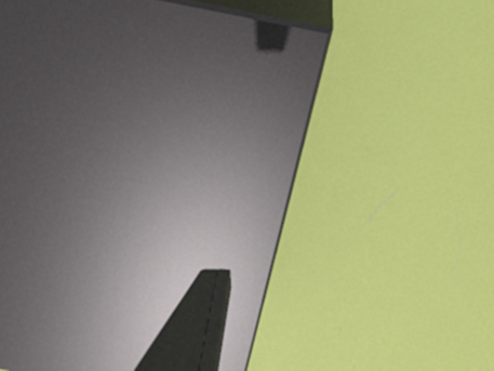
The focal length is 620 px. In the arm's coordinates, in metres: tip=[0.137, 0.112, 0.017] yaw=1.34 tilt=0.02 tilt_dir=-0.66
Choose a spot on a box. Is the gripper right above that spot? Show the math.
Box: pixel (118, 122)
Going straight down, the gripper lands at: (353, 81)
Offset right in the picture ≈ -0.047 m
Offset up in the picture ≈ 0.014 m (measured parallel to the ground, though from here the point appears below the landing spot)
Picture right, in the arm's axes = (cos(yaw), sin(yaw)) = (cos(1.34), sin(1.34)) = (0.229, 0.973)
Picture up, in the arm's axes = (-sin(yaw), cos(yaw)) = (-0.973, 0.229)
Move = offset right × picture right + offset up × picture up = -0.047 × (0.229, 0.973) + 0.014 × (-0.973, 0.229) = (-0.024, -0.043) m
Goal = tip + move = (0.137, 0.112) + (-0.024, -0.043) = (0.113, 0.069) m
Distance to move = √((-0.024)² + (-0.043)²) = 0.049 m
Lined up (within 0.02 m)? 0.049 ≥ 0.02, so no
